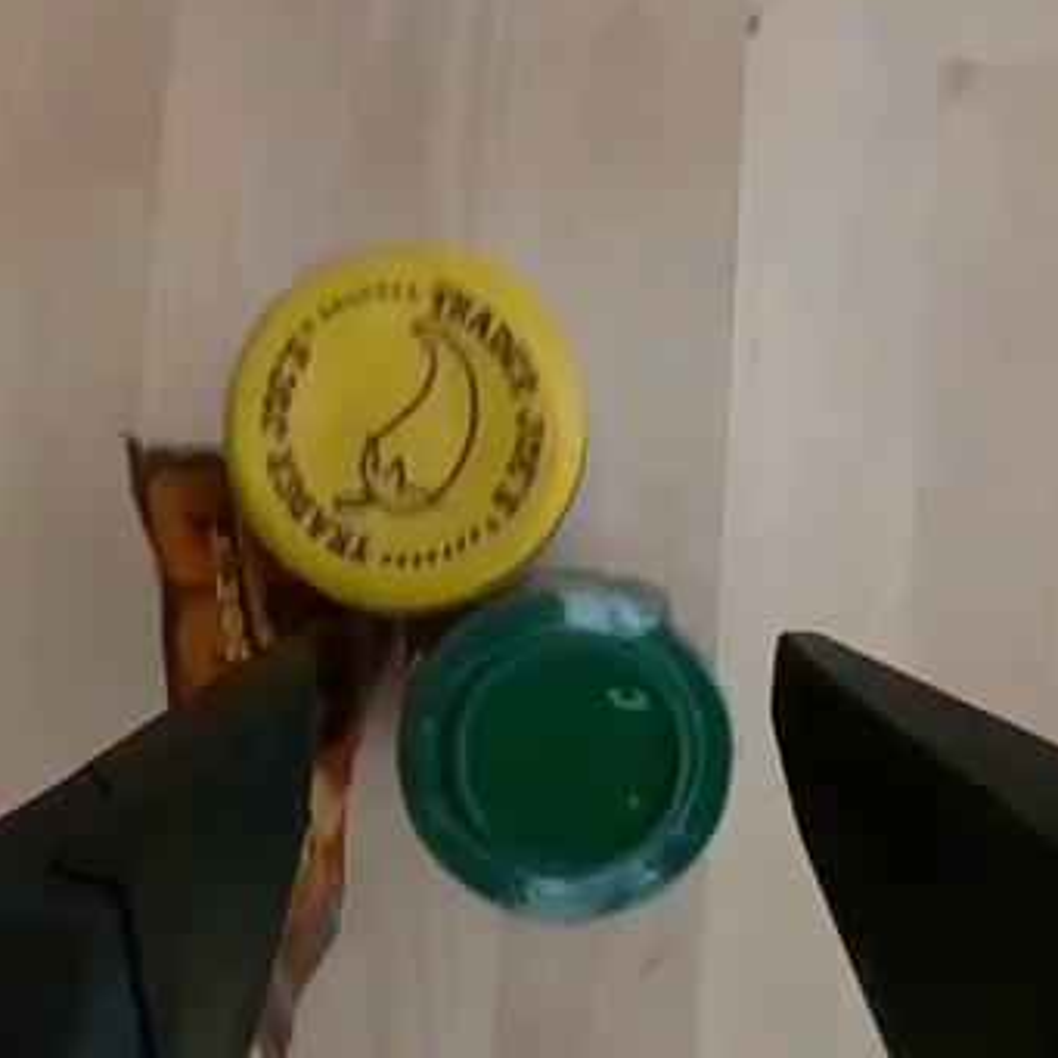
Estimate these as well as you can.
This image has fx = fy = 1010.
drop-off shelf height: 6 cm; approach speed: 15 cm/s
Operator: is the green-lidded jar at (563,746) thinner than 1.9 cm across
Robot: no
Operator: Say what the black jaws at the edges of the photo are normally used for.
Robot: gripping objects
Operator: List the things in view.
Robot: yellow-lidded container, green round-topped container, brown-orange wrapper, black gripper jaws, wooden surface
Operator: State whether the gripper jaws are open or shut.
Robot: open
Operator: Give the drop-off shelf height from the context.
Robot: 6 cm
